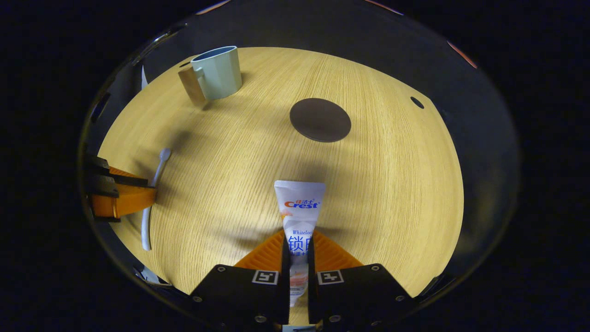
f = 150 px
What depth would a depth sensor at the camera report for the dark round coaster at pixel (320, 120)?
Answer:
19.1cm
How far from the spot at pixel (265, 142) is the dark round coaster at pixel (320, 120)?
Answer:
8.3cm
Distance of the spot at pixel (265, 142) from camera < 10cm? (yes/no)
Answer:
no
